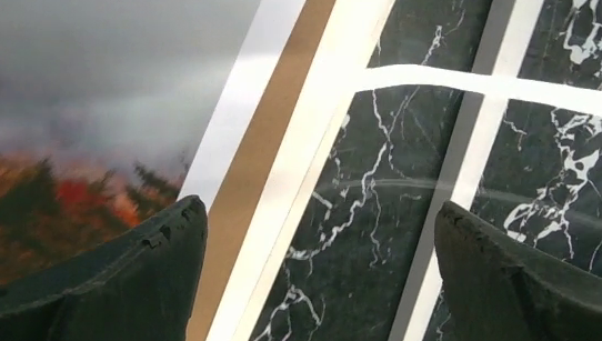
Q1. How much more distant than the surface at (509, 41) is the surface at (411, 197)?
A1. 6 cm

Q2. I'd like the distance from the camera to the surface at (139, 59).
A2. 18 cm

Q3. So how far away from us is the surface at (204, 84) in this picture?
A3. 19 cm

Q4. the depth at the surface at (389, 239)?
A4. 27 cm

